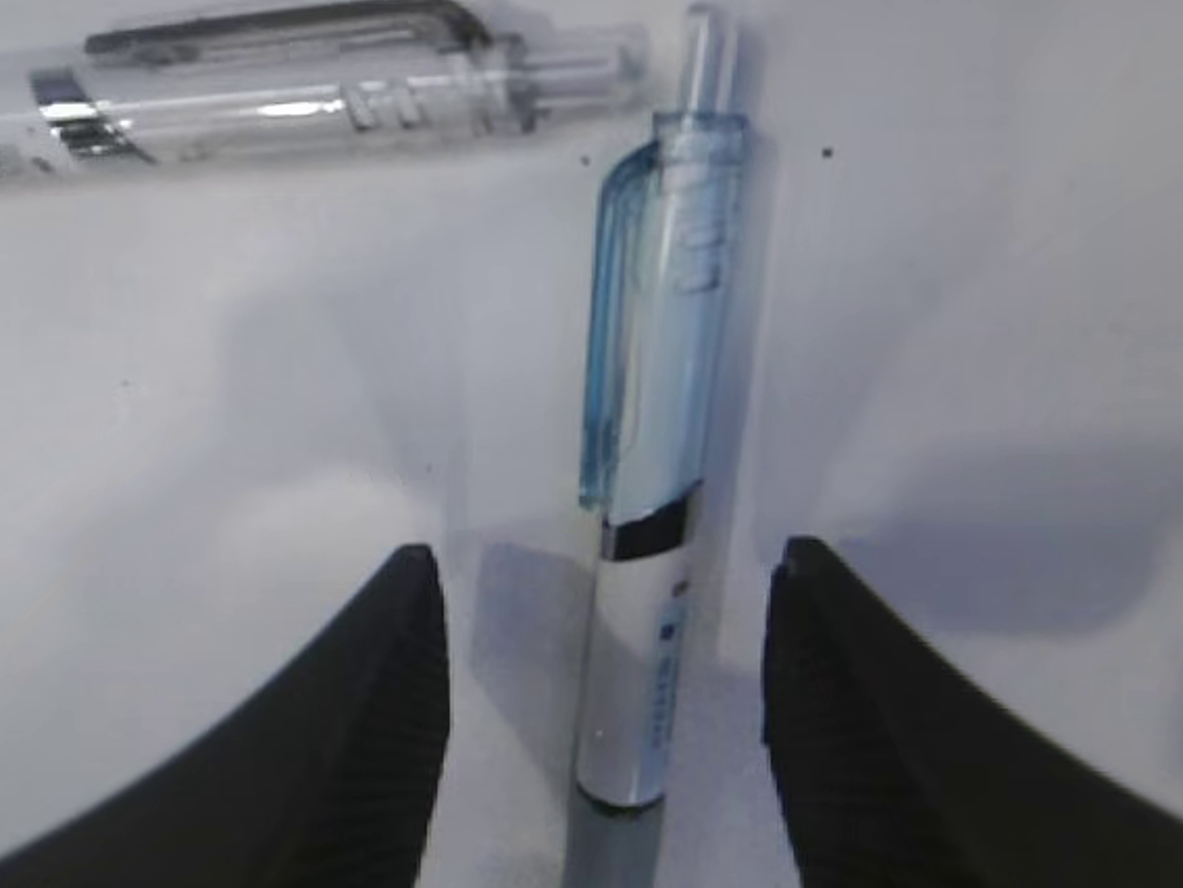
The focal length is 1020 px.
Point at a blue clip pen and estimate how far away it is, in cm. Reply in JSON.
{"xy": [671, 196], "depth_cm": 11.4}
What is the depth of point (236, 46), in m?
0.114
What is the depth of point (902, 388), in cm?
12.6
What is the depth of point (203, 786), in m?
0.072
